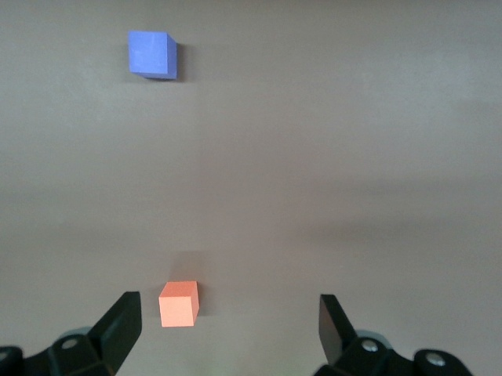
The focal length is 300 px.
- Width across the orange block seen at (178, 303), please. [metres]
- Approximately 0.079m
- Tell me: the orange block seen at (178, 303) or the purple block seen at (151, 55), which is nearer the camera?
- The purple block
